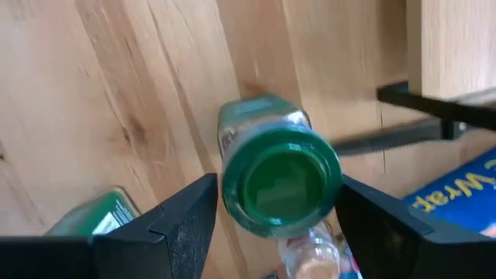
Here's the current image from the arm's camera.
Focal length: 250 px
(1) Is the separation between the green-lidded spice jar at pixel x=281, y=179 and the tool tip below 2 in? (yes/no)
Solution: Yes
